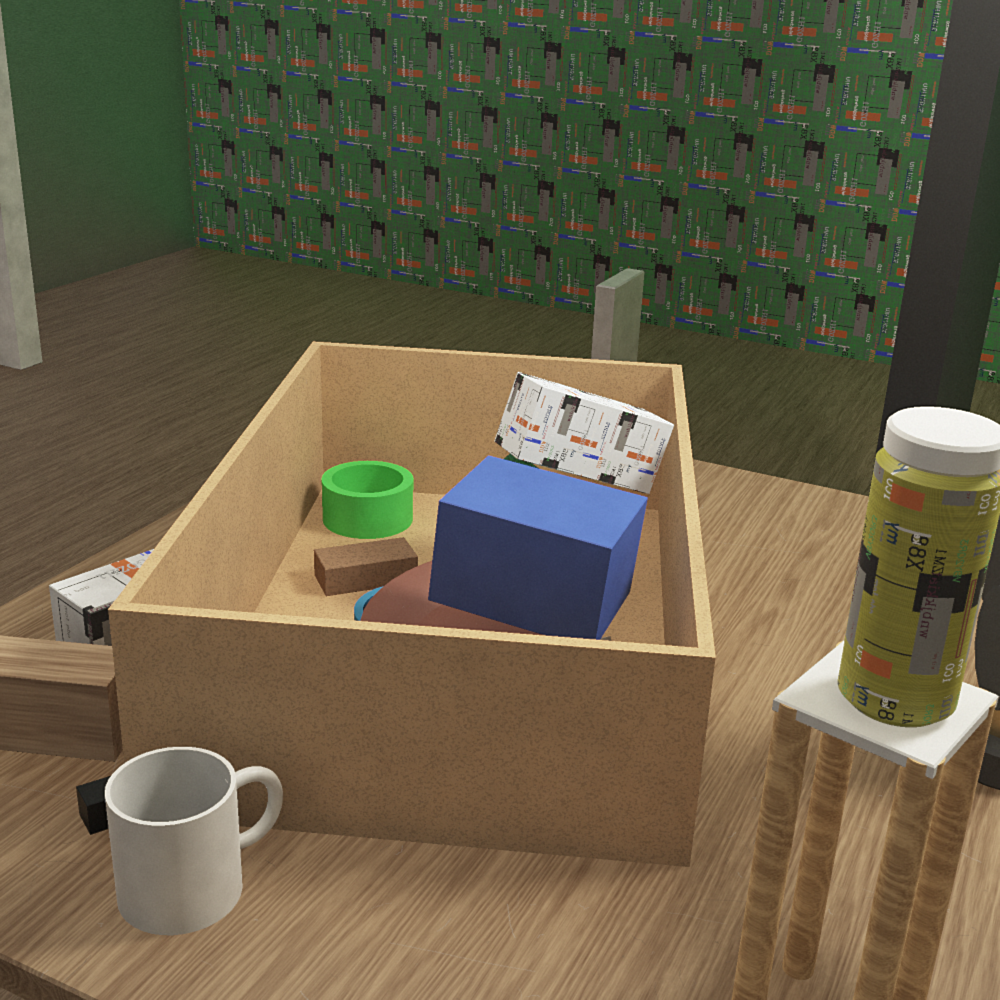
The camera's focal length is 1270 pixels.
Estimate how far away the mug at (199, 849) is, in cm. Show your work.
True size ≈ 11.4 cm
Opposite edges: (188, 747), (208, 925)
Size in the image = √((208 - 188)² + (925 - 747)²) = 179 px
Distance = focal length × true size / size in the image = 1270 × 11.4 / 179 = 80.9 cm
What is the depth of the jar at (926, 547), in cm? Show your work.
True size ≈ 15.7 cm
Opposite edges: (896, 725), (950, 409)
Size in the image = √((950 - 896)² + (725 - 409)²) = 321 px
Distance = focal length × true size / size in the image = 1270 × 15.7 / 321 = 62.1 cm
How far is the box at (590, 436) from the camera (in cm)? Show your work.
True size ≈ 15.3 cm
Opposite edges: (504, 411), (661, 458)
Size in the image = √((661 - 504)² + (458 - 411)²) = 164 px
Distance = focal length × true size / size in the image = 1270 × 15.3 / 164 = 118.5 cm
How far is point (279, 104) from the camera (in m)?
4.864
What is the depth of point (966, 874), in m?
0.890
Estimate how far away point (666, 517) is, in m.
1.260
